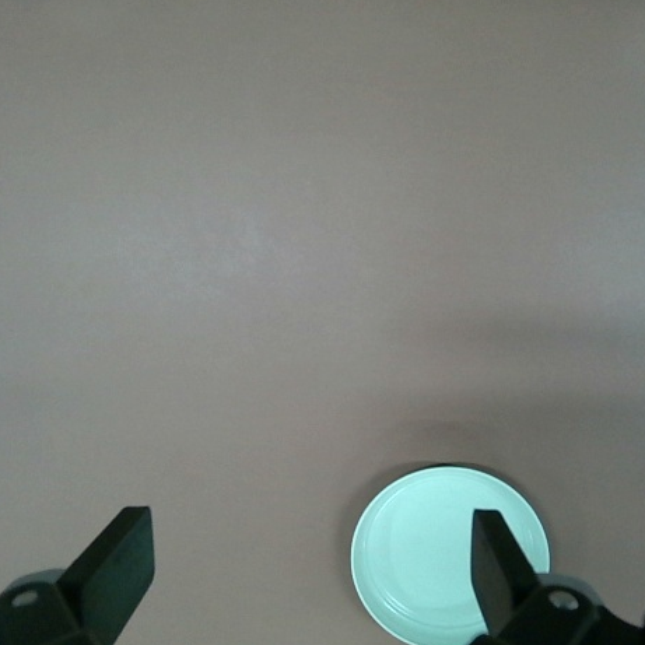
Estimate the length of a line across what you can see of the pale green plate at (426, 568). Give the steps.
Physical size ≈ 18.6 cm
Endpoints: (375, 619), (510, 487)
Size in pixels = sqrt((510 - 375)^2 + (619 - 487)^2) = 189 px
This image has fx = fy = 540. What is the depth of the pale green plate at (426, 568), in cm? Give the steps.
Distance = focal length * physical size / size in pixels = 540 * 18.6 / 189 = 53.1 cm
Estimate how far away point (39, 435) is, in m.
0.558
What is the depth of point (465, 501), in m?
0.552
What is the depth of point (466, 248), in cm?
52.4
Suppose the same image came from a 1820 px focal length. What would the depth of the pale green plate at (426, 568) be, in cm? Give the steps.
Distance = focal length * physical size / size in pixels = 1820 * 18.6 / 189 = 179.1 cm
